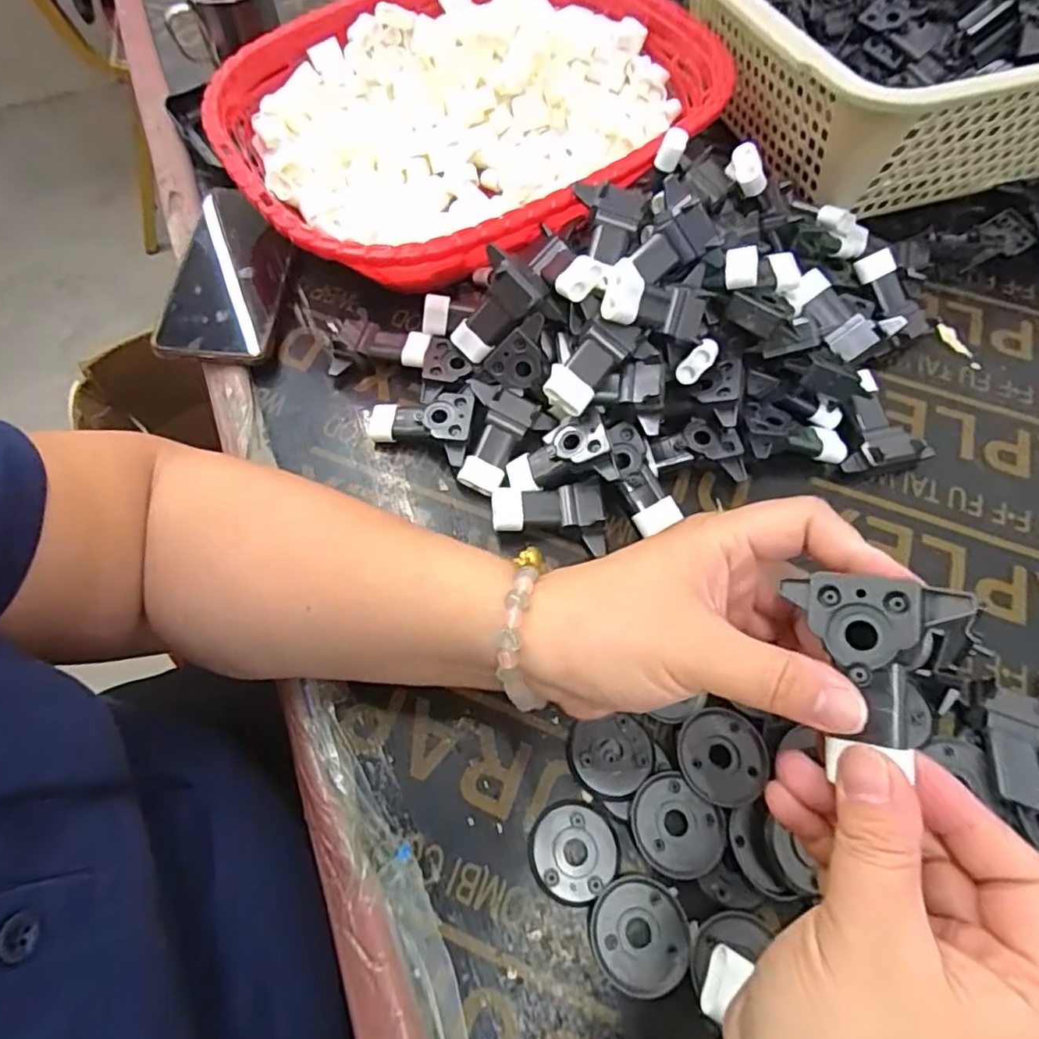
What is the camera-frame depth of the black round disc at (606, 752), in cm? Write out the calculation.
Edges: (568, 757), (655, 757)
Real span across the view ~ 4.4 cm
Apparent span = 655 - 568 = 87 px
Focal length ~ 620 px
Depth = focal length * real span / apparent span = 620 * 4.4 / 87 = 31.4 cm
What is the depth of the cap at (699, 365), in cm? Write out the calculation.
Edges: (717, 342), (677, 382)
Real span across the view ~ 3.3 cm
Apparent span = sqrt((717 - 677)**2 + (382 - 342)**2) = 57 px
Depth = focal length * real span / apparent span = 620 * 3.3 / 57 = 35.9 cm
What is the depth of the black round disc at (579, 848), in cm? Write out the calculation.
Edges: (575, 801), (575, 907)
Real span across the view ~ 5.0 cm
Apparent span = 907 - 801 = 106 px
Depth = focal length * real span / apparent span = 620 * 5.0 / 106 = 29.2 cm
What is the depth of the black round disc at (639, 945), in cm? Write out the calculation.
Edges: (640, 876), (640, 1000)
Real span across the view ~ 5.6 cm
Apparent span = 1000 - 876 = 124 px
Depth = focal length * real span / apparent span = 620 * 5.6 / 124 = 28.0 cm
